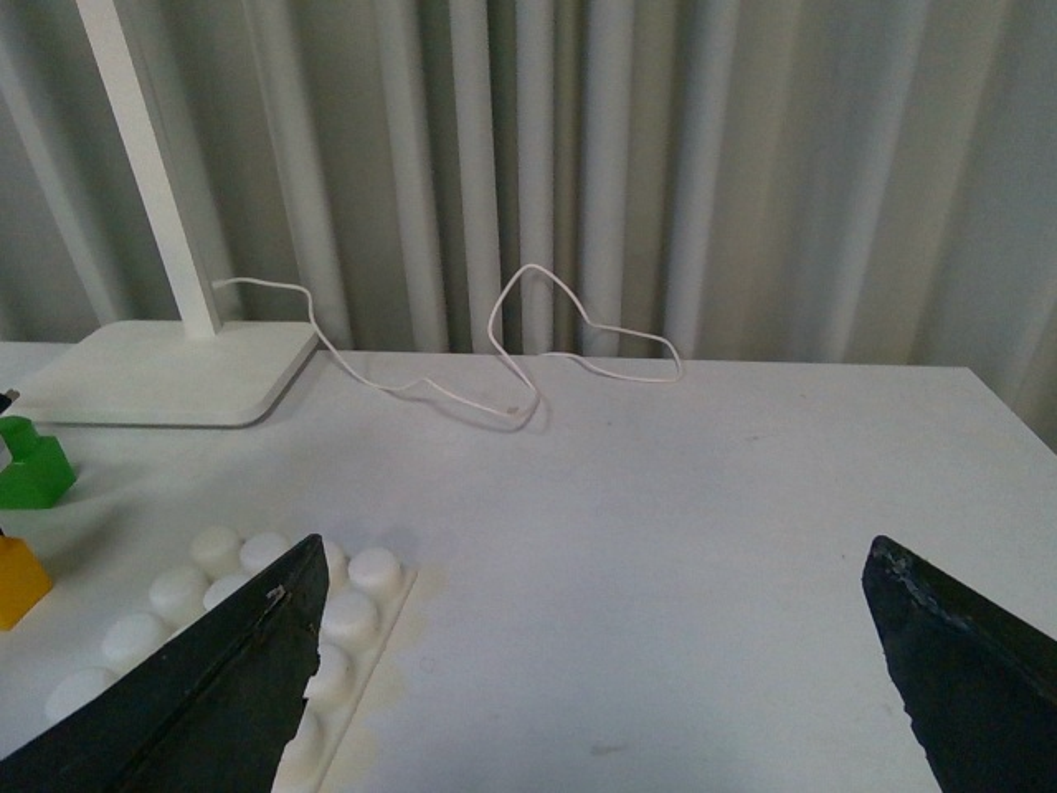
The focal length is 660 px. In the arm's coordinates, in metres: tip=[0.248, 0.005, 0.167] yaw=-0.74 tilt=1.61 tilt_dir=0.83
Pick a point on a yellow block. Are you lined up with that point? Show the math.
Yellow block: at (20, 579)
Spot straight below the gripper: below the picture
Error right in the picture: about -0.285 m
Error up in the picture: about 0.186 m
Picture right, in the arm's axes = (cos(yaw), sin(yaw)) = (cos(-0.74), sin(-0.74)) = (0.738, -0.674)
Picture up, in the arm's axes = (-sin(yaw), cos(yaw)) = (0.674, 0.738)
Move = error right * picture right + error up * picture up = -0.285 * (0.738, -0.674) + 0.186 * (0.674, 0.738) = (-0.085, 0.329) m
Target = tip + move = (0.248, 0.005) + (-0.085, 0.329) = (0.163, 0.334) m
Length of the move = sqrt((-0.085)^2 + 0.329^2) = 0.340 m
Lined up (within 0.02 m)? 0.340 >= 0.02, so no
